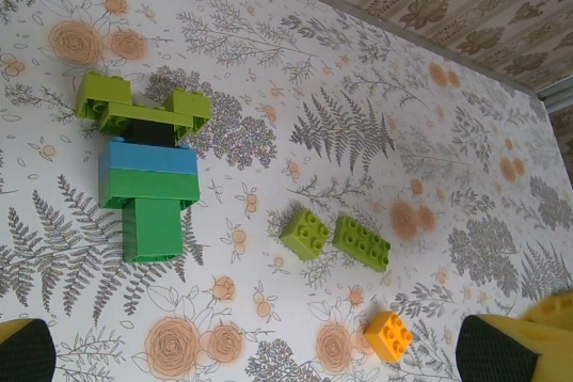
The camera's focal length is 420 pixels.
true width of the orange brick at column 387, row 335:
3.7 centimeters
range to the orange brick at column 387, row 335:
36.3 centimeters
